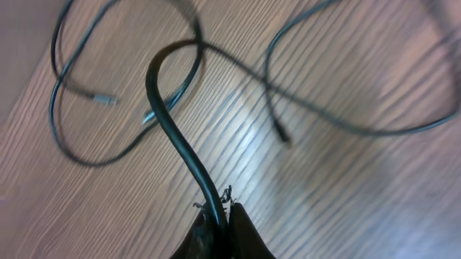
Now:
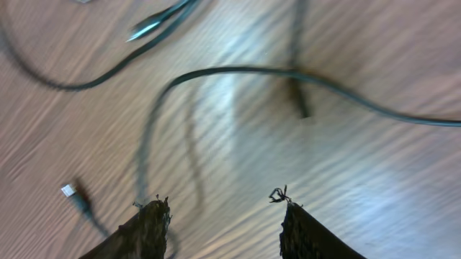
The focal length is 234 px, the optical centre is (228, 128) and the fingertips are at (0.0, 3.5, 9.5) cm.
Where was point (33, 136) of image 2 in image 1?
[68, 209]
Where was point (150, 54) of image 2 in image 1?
[155, 130]
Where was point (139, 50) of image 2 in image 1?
[148, 128]
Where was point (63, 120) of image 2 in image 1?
[92, 191]
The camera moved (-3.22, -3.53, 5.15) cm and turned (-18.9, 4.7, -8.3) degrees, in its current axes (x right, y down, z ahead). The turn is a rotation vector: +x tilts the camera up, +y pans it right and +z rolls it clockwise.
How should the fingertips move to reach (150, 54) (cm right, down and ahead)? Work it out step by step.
Match in image 1: (155, 130)
Lens distortion: small
With the camera's turn undone = (155, 130) rotated by (18.9, -4.7, 8.3) degrees = (134, 36)
Parallax in y = 36 − 54 = -18 px
Pixels from centre = 36 − 128 = -92 px
Depth = (focal length × move down − pixels from centre × move ahead) ÷ parallax = (234 × (-3.53) − (-92) × 5.15) ÷ (-18) = (-826.02 − (-473.8)) ÷ (-18) = -352.22 ÷ (-18) = 19.6 cm
Right of the camera = (x − centre x) × depth ÷ focal length = (150 − 228) × 19.6 ÷ 234 = -6.5 cm
Down from the camera = (y − centre y) × depth ÷ focal length = (54 − 128) × 19.6 ÷ 234 = -6.2 cm
Offset = (right, down, depth) − fingertips = (-6.5, -6.2, 19.6) − (0.0, 3.5, 9.5) = (-6.5, -9.7, 10.1) cm
Between the fingers? no
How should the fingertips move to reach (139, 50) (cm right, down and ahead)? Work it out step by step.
Match in image 1: (148, 128)
Lens distortion: small, but the point shifts too little to triangulate reliably
Depth ≈ 20.1 cm
Right of the camera = (x − centre x) × depth ÷ focal length = (139 − 228) × 20.1 ÷ 234 = -7.6 cm
Down from the camera = (y − centre y) × depth ÷ focal length = (50 − 128) × 20.1 ÷ 234 = -6.7 cm
Offset = (right, down, depth) − fingertips = (-7.6, -6.7, 20.1) − (0.0, 3.5, 9.5) = (-7.6, -10.2, 10.6) cm
Between the fingers? no
